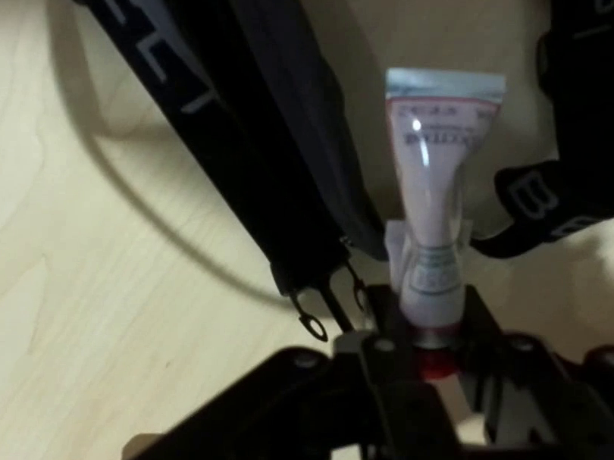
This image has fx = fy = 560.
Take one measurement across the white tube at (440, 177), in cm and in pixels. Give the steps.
Actual size ≈ 7.0 cm
Opposite edges: (433, 346), (446, 71)
Apparent size = sqrt((446 - 433)^2 + (346 - 71)^2) = 275 px
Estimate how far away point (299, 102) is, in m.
0.175
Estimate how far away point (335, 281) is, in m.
0.246
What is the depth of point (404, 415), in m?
0.095
